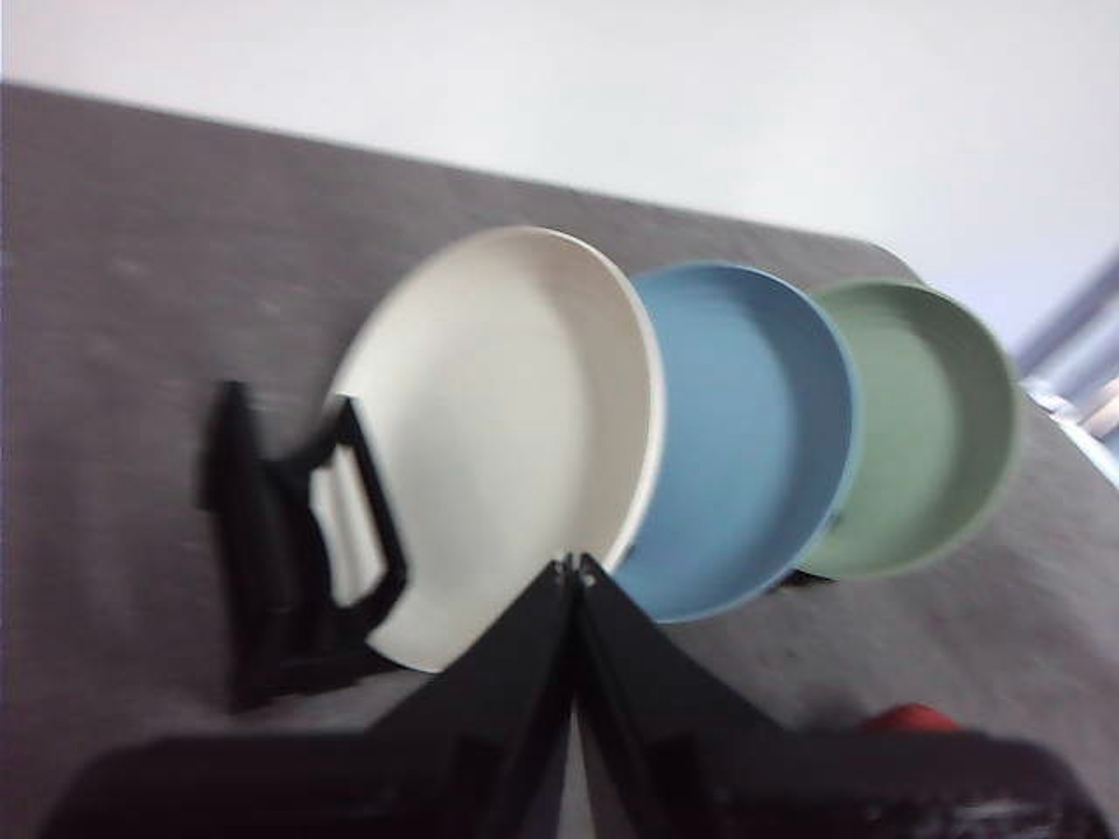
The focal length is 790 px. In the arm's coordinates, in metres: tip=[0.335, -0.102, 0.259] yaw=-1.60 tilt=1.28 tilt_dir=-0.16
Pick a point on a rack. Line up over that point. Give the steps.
Rack: pixel (280, 542)
Where the gripper would land: below the picture
Error right in the picture ≈ -0.054 m
Error up in the picture ≈ 0.132 m
Picture right, in the arm's axes = (cos(yaw), sin(yaw)) = (cos(-1.60), sin(-1.60)) = (-0.029, -1.000)
Picture up, in the arm's axes = (-sin(yaw), cos(yaw)) = (1.000, -0.029)
Move = error right × picture right + error up × picture up = -0.054 × (-0.029, -1.000) + 0.132 × (1.000, -0.029) = (0.134, 0.050) m
Goal = tip + move = (0.335, -0.102) + (0.134, 0.050) = (0.469, -0.052) m
Distance to move = √(0.134² + 0.050²) = 0.143 m
Already lined up (within 0.02 m)? 0.143 ≥ 0.02, so no
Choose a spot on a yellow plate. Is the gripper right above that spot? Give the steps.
Yellow plate: pixel (507, 411)
Where the gripper would land: below the picture
Error right in the picture ≈ 0.024 m
Error up in the picture ≈ 0.216 m
Picture right, in the arm's axes = (cos(yaw), sin(yaw)) = (cos(-1.60), sin(-1.60)) = (-0.029, -1.000)
Picture up, in the arm's axes = (-sin(yaw), cos(yaw)) = (1.000, -0.029)
Move = error right × picture right + error up × picture up = 0.024 × (-0.029, -1.000) + 0.216 × (1.000, -0.029) = (0.215, -0.030) m
Goal = tip + move = (0.335, -0.102) + (0.215, -0.030) = (0.550, -0.132) m
Distance to move = √(0.215² + (-0.030)²) = 0.217 m
Lined up (within 0.02 m)? 0.217 ≥ 0.02, so no
